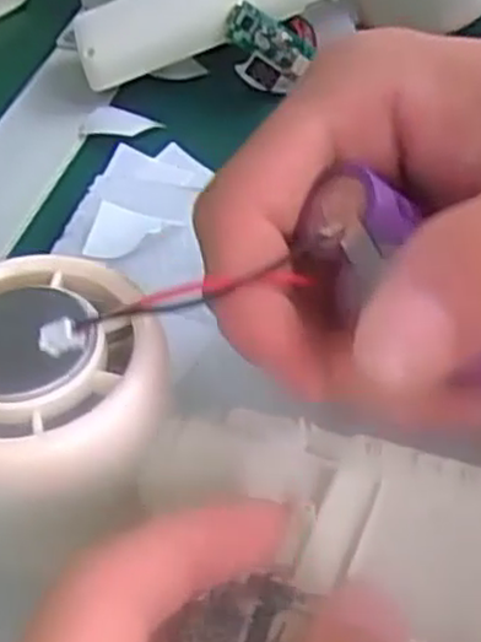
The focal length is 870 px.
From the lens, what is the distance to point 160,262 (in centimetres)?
26.9

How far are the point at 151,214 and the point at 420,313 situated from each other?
0.158 meters

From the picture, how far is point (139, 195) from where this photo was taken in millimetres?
287

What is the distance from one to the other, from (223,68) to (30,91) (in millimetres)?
79

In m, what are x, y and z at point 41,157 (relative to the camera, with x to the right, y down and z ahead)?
(-0.077, -0.062, 0.338)

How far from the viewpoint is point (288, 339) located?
0.511 feet

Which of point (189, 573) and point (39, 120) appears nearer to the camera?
point (189, 573)

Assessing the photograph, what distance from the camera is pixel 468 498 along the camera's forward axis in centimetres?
17.6

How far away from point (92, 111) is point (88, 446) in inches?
8.31

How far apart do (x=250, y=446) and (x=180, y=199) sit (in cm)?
12.3

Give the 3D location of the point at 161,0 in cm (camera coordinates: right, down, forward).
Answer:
(-3.1, -12.4, 34.7)

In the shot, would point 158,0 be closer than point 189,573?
No

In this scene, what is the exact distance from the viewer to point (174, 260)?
0.884 feet

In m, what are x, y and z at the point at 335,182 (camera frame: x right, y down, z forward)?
(0.018, -0.026, 0.166)

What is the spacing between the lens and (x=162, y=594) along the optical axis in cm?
13.3

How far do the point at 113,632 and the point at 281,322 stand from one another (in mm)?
61

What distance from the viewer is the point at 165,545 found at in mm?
140

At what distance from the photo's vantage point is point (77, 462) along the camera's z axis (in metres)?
0.165

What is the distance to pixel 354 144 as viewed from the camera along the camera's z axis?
166 millimetres

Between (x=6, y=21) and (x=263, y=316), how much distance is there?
0.318 meters
